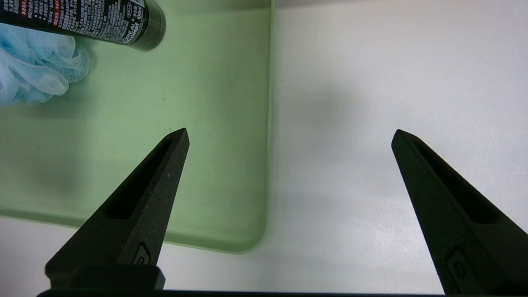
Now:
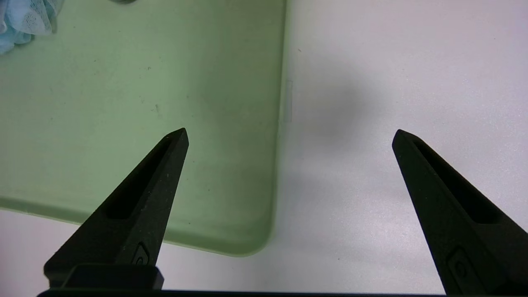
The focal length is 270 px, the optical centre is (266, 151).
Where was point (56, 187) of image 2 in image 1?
[82, 201]
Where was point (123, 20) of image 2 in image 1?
[145, 63]
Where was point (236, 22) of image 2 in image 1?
[233, 61]
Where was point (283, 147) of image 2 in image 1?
[272, 159]
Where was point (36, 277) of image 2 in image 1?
hidden
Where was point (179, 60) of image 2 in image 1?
[188, 91]
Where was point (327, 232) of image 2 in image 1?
[313, 232]
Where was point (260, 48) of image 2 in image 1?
[252, 80]
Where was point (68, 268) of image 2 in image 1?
on the gripper
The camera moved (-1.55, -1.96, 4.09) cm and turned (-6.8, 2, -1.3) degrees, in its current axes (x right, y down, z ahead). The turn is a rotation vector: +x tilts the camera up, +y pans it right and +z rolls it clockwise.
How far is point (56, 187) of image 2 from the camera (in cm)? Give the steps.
In image 1: (82, 201)
Lens distortion: small
Corrected for the turn = (82, 201) rotated by (6.8, -2, 1.3) degrees = (70, 165)
Disparity in y = 165 - 187 = -22 px
Pixels from centre = 165 - 151 = 14 px
Depth = (focal length * move down - pixels from centre * move ahead) / disparity = (270 * (-1.96) - 14 * 4.09) / (-22) = (-529.2 - 57.26) / (-22) = -586.46 / (-22) = 26.7 cm
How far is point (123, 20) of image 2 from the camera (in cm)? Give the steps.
In image 1: (145, 63)
Lens distortion: small
Corrected for the turn = (145, 63) rotated by (6.8, -2, 1.3) degrees = (130, 21)
Disparity in x = 130 - 123 = 7 px, too small to triangulate
Estimated depth ~ 21.9 cm
